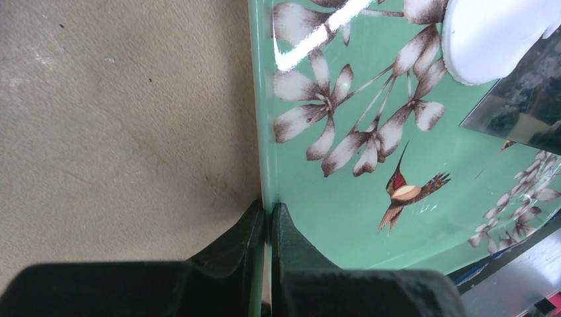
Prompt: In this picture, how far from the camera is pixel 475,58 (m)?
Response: Approximately 0.140 m.

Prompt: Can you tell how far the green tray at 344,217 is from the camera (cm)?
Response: 18.0 cm from the camera.

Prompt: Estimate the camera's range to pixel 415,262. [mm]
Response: The depth is 260 mm.

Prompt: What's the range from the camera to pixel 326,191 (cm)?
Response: Roughly 16.0 cm from the viewpoint.

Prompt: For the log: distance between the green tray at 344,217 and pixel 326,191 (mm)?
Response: ~31 mm

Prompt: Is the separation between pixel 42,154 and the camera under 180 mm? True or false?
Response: true

